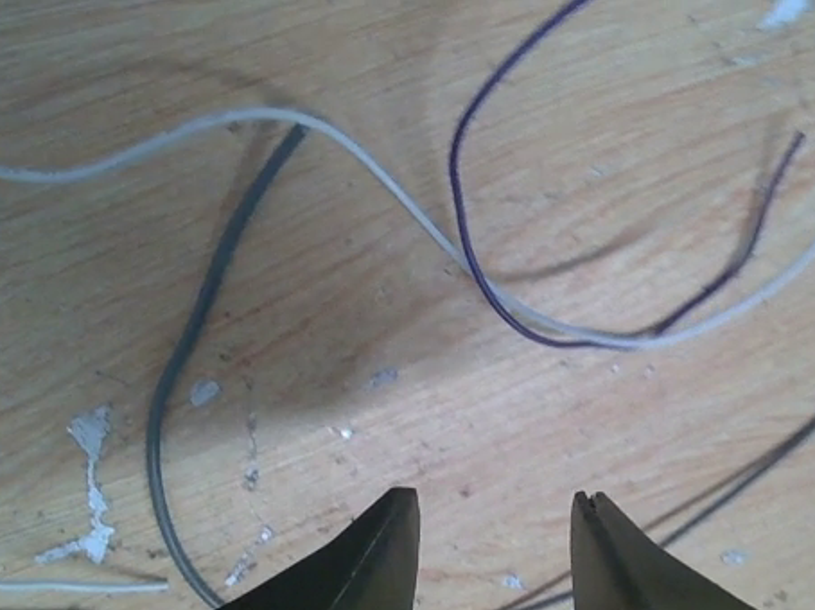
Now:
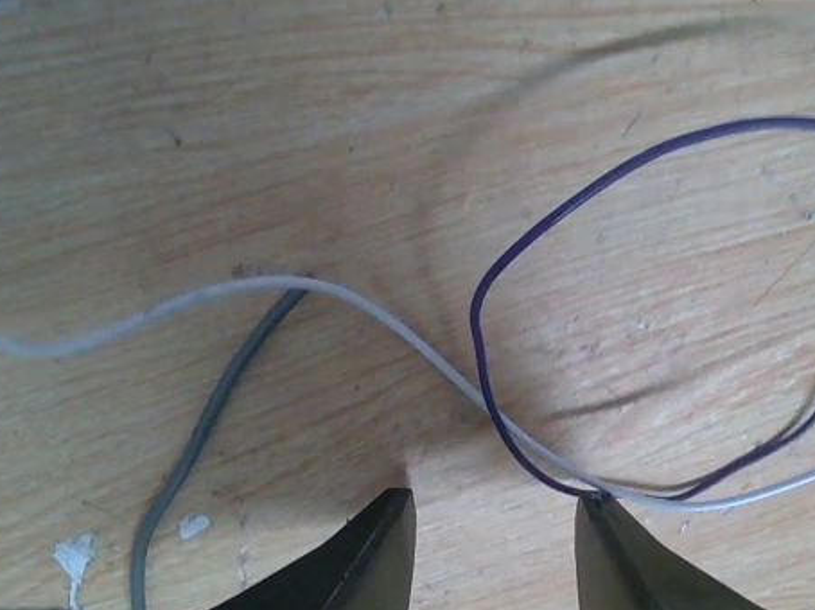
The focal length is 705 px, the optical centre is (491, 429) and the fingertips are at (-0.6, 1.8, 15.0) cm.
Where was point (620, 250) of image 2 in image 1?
[573, 97]
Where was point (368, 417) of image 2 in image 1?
[361, 271]
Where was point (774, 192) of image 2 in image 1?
[700, 40]
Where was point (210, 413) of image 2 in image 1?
[215, 273]
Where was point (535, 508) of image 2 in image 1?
[516, 360]
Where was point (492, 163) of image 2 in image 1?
[456, 14]
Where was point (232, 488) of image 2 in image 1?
[238, 351]
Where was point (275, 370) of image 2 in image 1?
[273, 226]
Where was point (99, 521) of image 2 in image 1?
[113, 392]
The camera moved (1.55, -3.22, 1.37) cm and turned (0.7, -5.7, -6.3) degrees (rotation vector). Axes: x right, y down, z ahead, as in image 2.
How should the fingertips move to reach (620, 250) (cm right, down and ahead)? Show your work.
Same point in image 1: (573, 97)
Lens distortion: small
Corrected for the turn = (573, 97) rotated by (-0.7, 5.7, 6.3) degrees = (681, 116)
Parallax in y = 116 - 250 = -134 px
Pixels from centre = 116 - 429 = -313 px
Depth = (focal length * move down - pixels from centre * move ahead) / parallax = (705 * (-3.22) - (-313) * 1.37) / (-134) = (-2270.1 - (-428.81)) / (-134) = -1841.29 / (-134) = 13.7 cm
Right of the camera = (x - centre x) * depth / focal length = (620 - 491) * 13.7 / 705 = 2.5 cm
Down from the camera = (y - centre y) * depth / focal length = (250 - 429) * 13.7 / 705 = -3.5 cm
Offset = (right, down, depth) - fingertips = (2.5, -3.5, 13.7) - (-0.6, 1.8, 15.0) = (3.1, -5.3, -1.3) cm
Would the fingertips close on that exact spot? no
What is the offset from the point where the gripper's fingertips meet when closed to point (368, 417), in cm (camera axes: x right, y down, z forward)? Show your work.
Same point in image 1: (361, 271)
Lens distortion: small
Corrected for the turn = (361, 271) rotated by (-0.7, 5.7, 6.3) degrees = (450, 273)
Parallax in y = 273 - 417 = -144 px
Pixels from centre = 273 - 429 = -156 px
Depth = (focal length * move down - pixels from centre * move ahead) / parallax = (705 * (-3.22) - (-156) * 1.37) / (-144) = (-2270.1 - (-213.72)) / (-144) = -2056.38 / (-144) = 14.3 cm
Right of the camera = (x - centre x) * depth / focal length = (368 - 491) * 14.3 / 705 = -2.5 cm
Down from the camera = (y - centre y) * depth / focal length = (417 - 429) * 14.3 / 705 = -0.2 cm
Offset = (right, down, depth) - fingertips = (-2.5, -0.2, 14.3) - (-0.6, 1.8, 15.0) = (-1.9, -2.0, -0.7) cm
Would the fingertips close on that exact spot? no
